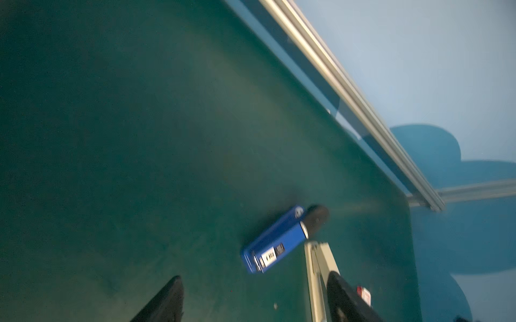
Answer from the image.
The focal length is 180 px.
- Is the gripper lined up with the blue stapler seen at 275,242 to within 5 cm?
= nope
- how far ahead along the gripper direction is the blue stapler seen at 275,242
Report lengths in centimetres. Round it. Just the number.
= 12
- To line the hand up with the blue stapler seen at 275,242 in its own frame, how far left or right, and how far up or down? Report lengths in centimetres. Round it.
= right 3; down 10
